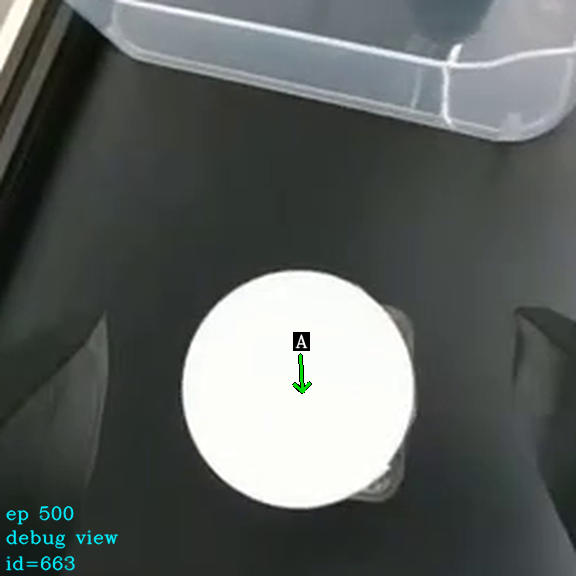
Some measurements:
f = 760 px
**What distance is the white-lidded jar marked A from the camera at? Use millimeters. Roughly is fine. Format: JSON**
{"estimate_mm": 144}

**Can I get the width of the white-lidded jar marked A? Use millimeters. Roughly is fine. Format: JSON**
{"estimate_mm": 45}

